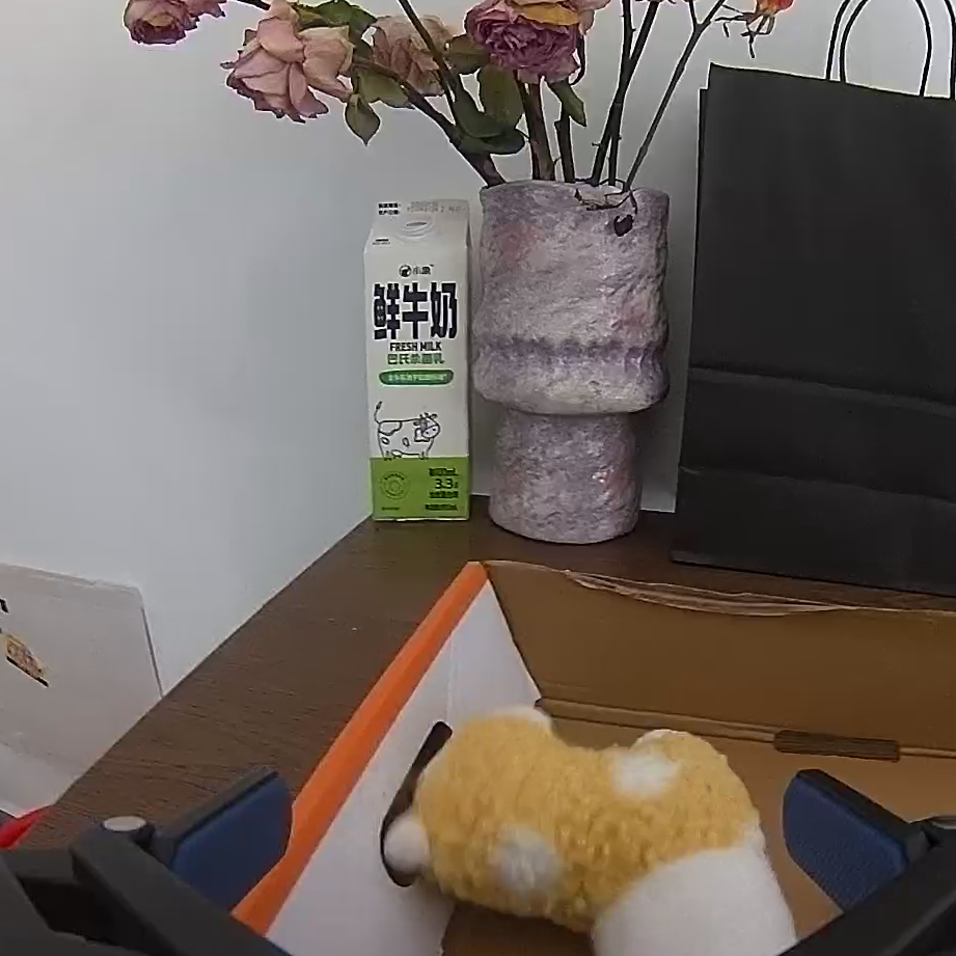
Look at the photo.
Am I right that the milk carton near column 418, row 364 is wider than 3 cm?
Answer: yes
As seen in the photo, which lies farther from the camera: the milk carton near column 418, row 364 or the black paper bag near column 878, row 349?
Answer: milk carton
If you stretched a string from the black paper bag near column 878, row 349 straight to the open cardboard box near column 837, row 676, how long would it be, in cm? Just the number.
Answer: 23.9
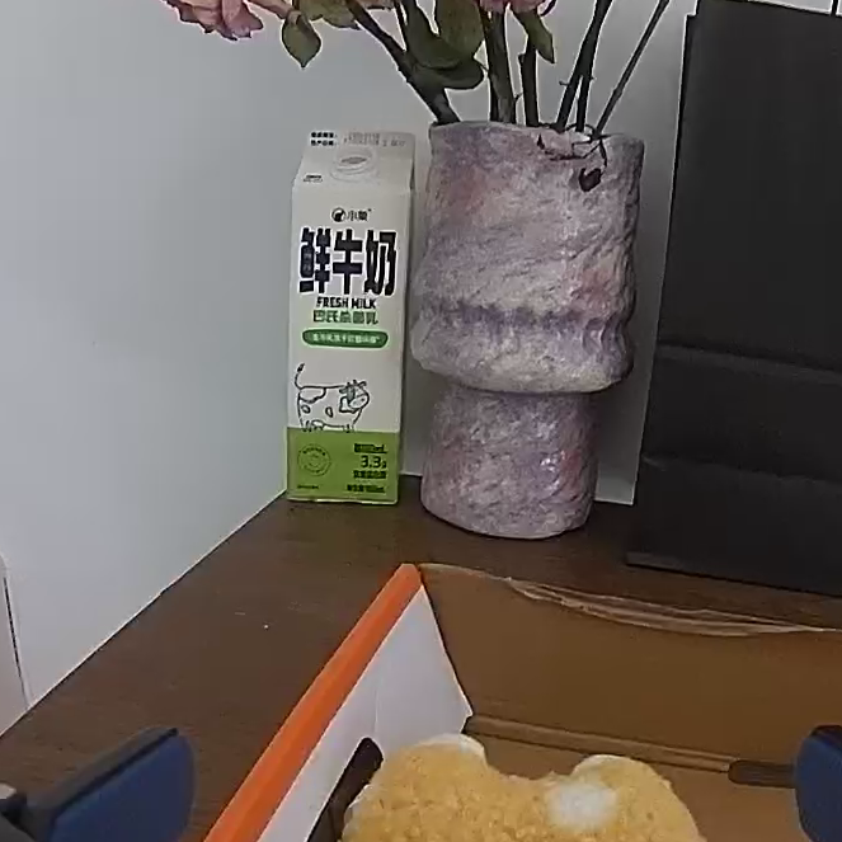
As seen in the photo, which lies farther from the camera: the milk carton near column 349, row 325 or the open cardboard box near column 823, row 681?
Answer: milk carton
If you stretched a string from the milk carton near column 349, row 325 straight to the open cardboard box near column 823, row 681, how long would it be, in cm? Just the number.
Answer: 35.8
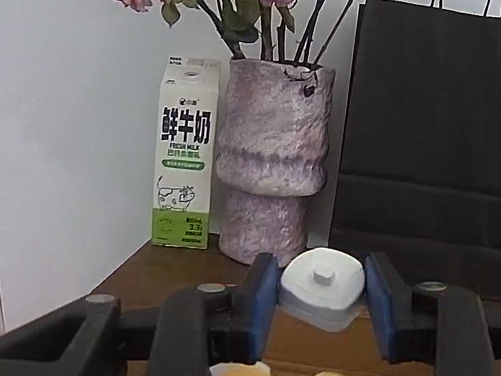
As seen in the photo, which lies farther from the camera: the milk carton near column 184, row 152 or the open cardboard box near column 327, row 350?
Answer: milk carton
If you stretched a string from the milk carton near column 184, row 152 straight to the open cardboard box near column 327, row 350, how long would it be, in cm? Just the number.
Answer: 31.4
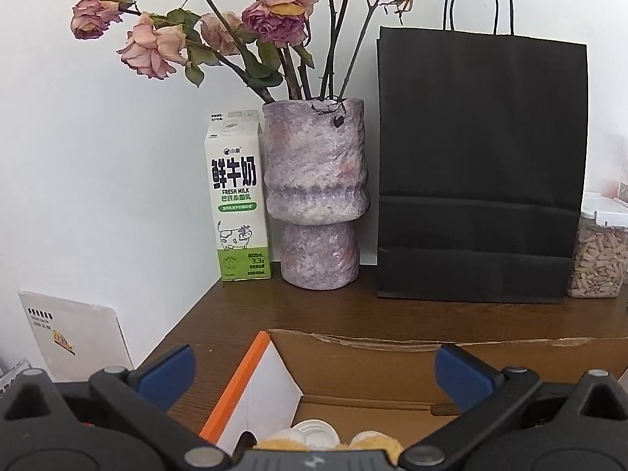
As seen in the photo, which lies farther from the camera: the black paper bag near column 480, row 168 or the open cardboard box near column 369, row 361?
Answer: black paper bag
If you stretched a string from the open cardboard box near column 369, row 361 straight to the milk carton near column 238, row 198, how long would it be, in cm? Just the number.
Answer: 30.2
